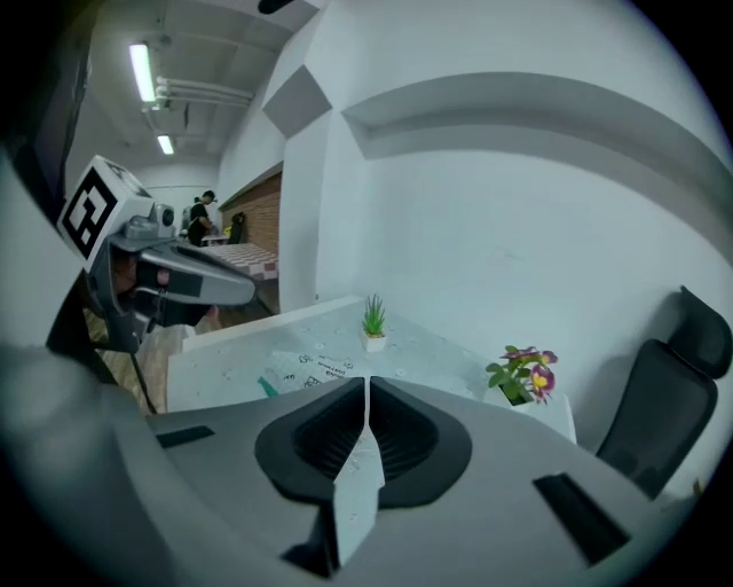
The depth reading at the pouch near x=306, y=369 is 24.7 cm.
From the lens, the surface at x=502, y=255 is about 39.2 cm away.
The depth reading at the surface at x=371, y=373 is 34.1 cm.
